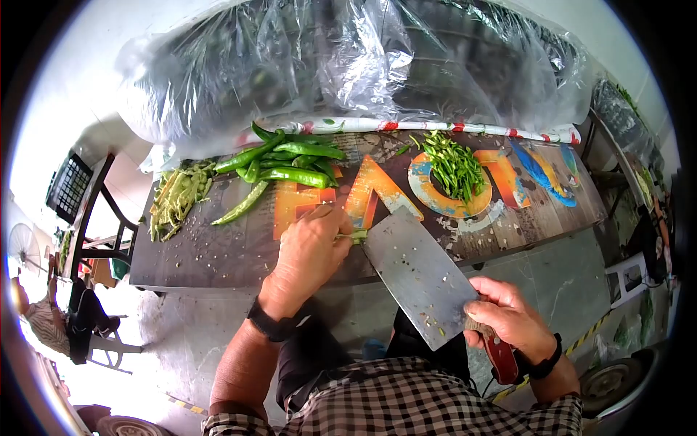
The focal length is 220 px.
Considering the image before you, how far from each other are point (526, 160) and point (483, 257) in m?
0.277

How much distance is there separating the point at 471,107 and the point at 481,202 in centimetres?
17.2

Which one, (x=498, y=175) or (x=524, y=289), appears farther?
(x=524, y=289)

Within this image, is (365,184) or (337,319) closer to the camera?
(365,184)

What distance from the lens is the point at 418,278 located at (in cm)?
25.9

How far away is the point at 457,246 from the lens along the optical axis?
292 mm

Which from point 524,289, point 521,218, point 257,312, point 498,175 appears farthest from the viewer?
point 524,289

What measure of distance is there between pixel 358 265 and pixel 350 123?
254 mm

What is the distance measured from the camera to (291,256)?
0.230 metres

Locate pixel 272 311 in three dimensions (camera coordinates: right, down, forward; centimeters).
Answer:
(-7.8, 8.9, 21.0)

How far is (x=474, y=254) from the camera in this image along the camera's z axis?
0.285m

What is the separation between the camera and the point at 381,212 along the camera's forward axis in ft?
1.064

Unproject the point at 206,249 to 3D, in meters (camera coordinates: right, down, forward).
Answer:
(-0.237, 0.041, 0.318)

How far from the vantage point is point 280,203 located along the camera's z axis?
1.125ft

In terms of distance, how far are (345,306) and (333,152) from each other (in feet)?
2.555

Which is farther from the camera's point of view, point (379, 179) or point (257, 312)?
point (379, 179)

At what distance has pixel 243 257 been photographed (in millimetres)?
307

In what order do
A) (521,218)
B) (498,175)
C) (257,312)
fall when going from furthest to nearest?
1. (498,175)
2. (521,218)
3. (257,312)

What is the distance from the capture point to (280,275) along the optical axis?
0.225 meters

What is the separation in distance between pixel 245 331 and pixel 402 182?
0.306m

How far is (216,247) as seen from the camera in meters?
0.318

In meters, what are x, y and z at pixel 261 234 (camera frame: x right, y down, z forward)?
(-0.130, 0.014, 0.320)

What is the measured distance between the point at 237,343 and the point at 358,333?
81.5 centimetres
